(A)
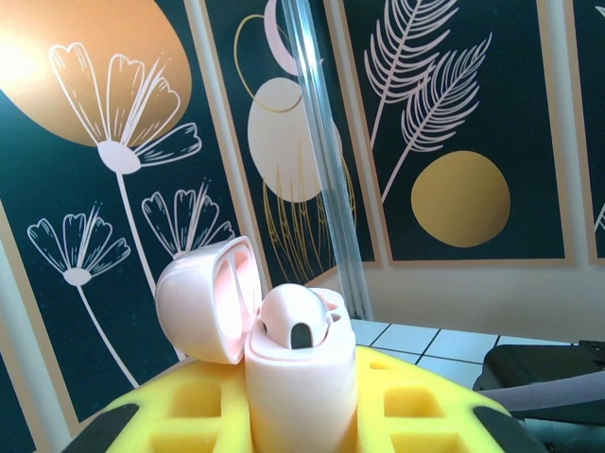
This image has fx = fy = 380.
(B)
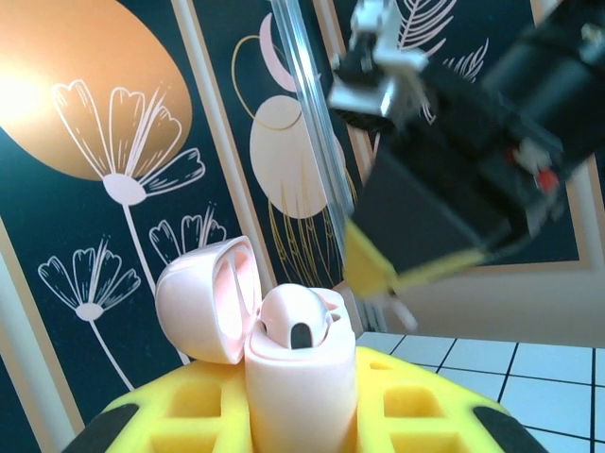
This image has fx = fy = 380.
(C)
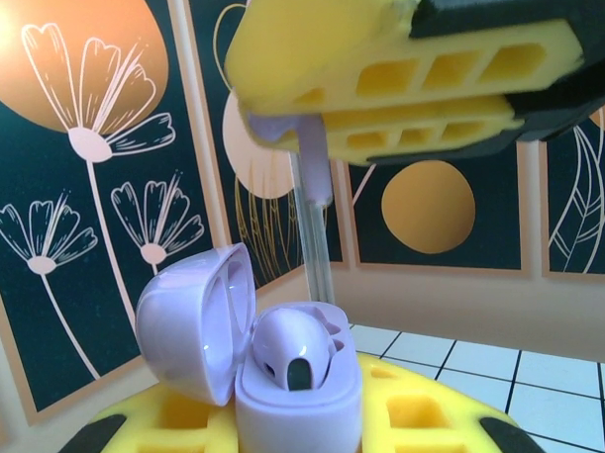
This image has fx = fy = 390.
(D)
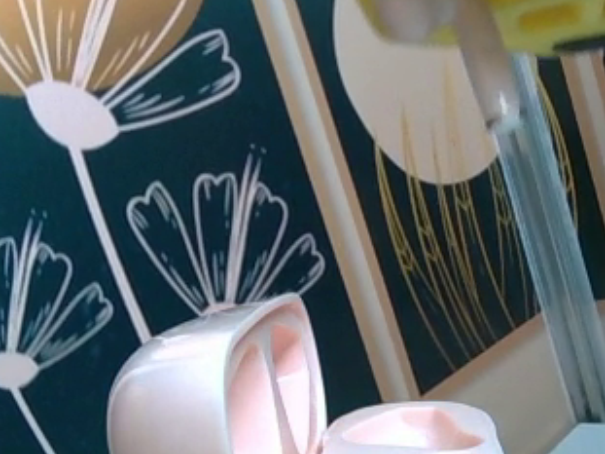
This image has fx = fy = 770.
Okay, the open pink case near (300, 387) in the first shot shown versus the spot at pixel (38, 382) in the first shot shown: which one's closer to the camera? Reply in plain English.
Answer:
The open pink case near (300, 387) in the first shot shown, by the look of it.
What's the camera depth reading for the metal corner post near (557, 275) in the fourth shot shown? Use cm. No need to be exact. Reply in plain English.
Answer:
The depth is 79 cm.
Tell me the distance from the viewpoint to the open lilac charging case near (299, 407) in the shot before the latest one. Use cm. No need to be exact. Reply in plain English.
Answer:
Looks like 6 cm.
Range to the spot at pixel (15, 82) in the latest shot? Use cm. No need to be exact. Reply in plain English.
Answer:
Close to 49 cm.
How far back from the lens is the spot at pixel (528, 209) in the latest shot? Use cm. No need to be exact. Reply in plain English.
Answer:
I'd say 79 cm.
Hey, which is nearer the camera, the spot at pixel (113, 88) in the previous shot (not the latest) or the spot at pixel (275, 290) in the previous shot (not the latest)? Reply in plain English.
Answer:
It's the spot at pixel (113, 88) in the previous shot (not the latest).
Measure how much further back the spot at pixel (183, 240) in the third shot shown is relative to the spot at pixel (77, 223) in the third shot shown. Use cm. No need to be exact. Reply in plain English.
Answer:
13 cm farther.
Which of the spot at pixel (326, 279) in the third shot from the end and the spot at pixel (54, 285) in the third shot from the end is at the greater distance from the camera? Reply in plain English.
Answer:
the spot at pixel (326, 279) in the third shot from the end
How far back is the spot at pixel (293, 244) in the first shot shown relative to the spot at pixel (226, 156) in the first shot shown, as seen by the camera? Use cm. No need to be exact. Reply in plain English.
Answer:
by 11 cm
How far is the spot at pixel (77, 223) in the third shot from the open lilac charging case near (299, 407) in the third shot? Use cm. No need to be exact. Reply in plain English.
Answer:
~51 cm
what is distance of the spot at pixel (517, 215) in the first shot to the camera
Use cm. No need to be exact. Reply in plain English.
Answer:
It's about 63 cm away.
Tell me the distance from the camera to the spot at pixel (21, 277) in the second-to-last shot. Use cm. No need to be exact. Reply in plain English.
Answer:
It's about 43 cm away.
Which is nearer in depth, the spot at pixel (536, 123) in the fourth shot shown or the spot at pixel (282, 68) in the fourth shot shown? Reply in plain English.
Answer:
The closer one is the spot at pixel (282, 68) in the fourth shot shown.
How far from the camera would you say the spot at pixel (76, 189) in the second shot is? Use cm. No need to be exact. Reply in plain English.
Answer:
The camera is 45 cm from the spot at pixel (76, 189) in the second shot.
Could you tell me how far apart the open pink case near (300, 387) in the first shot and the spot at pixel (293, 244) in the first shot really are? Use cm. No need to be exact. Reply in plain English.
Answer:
69 cm or so.
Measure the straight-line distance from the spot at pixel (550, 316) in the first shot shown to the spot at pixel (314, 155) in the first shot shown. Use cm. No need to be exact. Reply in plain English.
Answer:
Roughly 54 cm in a straight line.
